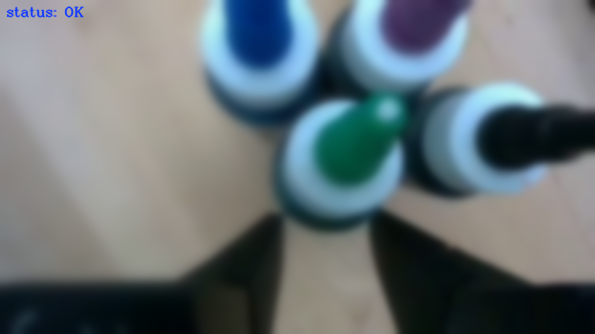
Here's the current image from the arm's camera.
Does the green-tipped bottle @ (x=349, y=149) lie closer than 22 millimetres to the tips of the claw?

no

